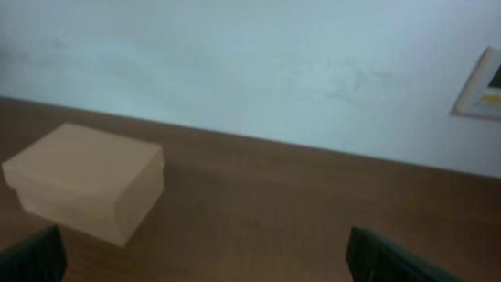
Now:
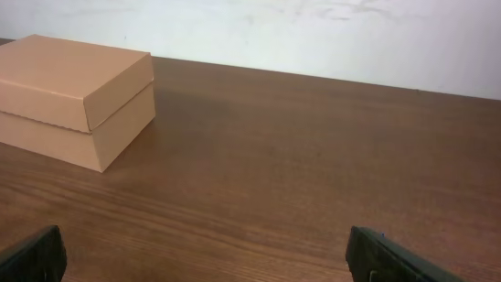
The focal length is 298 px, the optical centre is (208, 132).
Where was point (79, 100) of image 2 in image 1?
[112, 202]
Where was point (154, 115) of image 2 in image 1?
[163, 190]
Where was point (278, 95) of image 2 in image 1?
[266, 167]
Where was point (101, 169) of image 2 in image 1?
[121, 244]
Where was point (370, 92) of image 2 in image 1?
[345, 162]
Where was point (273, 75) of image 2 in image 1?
[264, 144]
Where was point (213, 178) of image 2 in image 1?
[210, 252]
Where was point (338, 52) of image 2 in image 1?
[318, 127]
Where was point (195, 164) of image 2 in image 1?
[196, 239]
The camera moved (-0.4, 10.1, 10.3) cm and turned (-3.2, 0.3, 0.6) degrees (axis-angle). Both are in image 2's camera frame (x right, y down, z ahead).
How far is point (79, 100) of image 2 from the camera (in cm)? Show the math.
Match in image 1: (112, 202)
Lens distortion: small
With the camera's turn undone = (112, 202) rotated by (3.2, -0.3, -0.6) degrees = (112, 186)
Disparity in y = 186 - 100 = 86 px
Pixels from centre = 186 - 132 = 54 px
Depth = (focal length · move down - pixels from centre · move ahead) / disparity = (298 · 10.1 - 54 · 10.3) / 86 = (3009.8 - 556.2) / 86 = 2453.6 / 86 = 28.5 cm
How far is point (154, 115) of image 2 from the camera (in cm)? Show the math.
Match in image 1: (163, 190)
Lens distortion: small
With the camera's turn undone = (163, 190) rotated by (3.2, -0.3, -0.6) degrees = (162, 173)
Disparity in y = 173 - 115 = 58 px
Pixels from centre = 173 - 132 = 41 px
Depth = (focal length · move down - pixels from centre · move ahead) / disparity = (298 · 10.1 - 41 · 10.3) / 58 = (3009.8 - 422.3) / 58 = 2587.5 / 58 = 44.6 cm
